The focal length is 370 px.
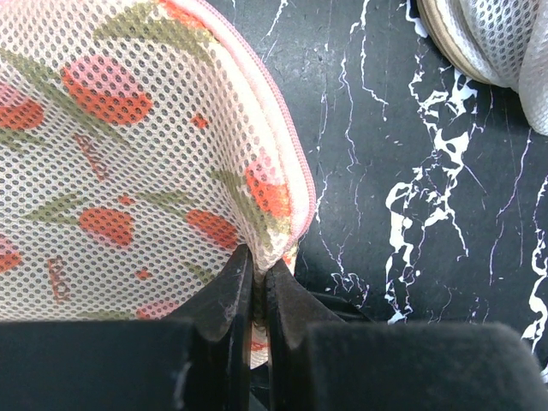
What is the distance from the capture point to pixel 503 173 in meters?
0.273

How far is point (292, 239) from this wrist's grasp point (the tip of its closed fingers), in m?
0.024

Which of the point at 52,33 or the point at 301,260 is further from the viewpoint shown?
the point at 301,260

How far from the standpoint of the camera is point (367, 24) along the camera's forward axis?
0.220 meters

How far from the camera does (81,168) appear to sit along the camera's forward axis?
145 millimetres

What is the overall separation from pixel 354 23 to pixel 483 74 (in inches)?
3.50

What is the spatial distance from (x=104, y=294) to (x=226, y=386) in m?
0.117

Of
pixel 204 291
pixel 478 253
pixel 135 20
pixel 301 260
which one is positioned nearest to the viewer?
pixel 204 291

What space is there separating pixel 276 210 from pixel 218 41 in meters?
0.057

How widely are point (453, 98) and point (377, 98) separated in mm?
56

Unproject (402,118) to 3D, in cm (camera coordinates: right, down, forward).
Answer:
(8.3, -5.6, 24.2)

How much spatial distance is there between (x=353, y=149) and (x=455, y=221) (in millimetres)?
102

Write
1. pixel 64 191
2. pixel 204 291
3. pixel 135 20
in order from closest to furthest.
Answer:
pixel 204 291 → pixel 135 20 → pixel 64 191

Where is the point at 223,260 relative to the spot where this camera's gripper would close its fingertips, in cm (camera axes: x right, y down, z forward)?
(-1.6, 0.3, 0.9)

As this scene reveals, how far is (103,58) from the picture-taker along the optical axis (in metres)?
0.122

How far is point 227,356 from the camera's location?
0.208ft

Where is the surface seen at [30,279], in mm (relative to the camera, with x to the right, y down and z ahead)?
(-104, 32, 154)

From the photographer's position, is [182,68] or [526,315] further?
[526,315]

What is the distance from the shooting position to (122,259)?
0.156 metres

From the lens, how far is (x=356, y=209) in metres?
0.252

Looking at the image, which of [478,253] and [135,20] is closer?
[135,20]

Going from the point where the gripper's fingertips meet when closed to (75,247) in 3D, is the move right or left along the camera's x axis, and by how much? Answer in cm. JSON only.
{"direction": "left", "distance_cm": 7.8}

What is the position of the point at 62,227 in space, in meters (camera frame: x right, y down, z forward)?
(-0.088, 0.009, 0.151)

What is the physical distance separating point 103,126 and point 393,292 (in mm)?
231

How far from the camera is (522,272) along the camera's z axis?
306 millimetres

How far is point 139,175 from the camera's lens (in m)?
0.145

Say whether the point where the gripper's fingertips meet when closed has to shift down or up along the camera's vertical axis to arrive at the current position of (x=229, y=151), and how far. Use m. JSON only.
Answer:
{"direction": "up", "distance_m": 0.039}
